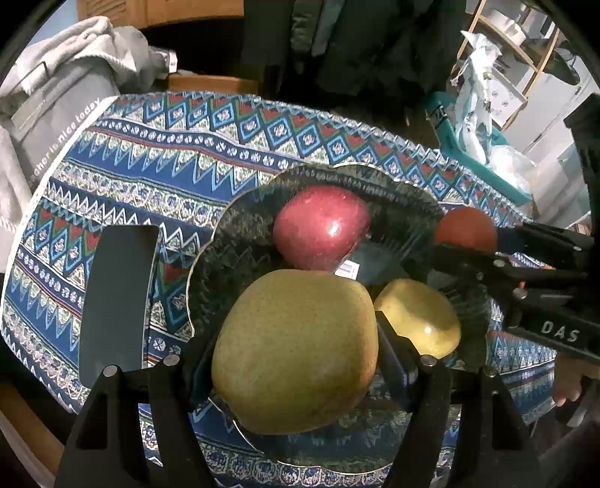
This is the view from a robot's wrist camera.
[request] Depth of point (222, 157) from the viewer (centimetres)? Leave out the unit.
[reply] 22.1
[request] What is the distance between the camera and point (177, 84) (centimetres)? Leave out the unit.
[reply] 51.3
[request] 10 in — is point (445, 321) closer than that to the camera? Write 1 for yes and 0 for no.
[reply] 1
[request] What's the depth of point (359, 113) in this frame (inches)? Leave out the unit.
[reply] 25.0
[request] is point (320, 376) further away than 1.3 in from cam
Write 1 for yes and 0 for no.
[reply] 1
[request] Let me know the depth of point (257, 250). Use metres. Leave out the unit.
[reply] 0.203
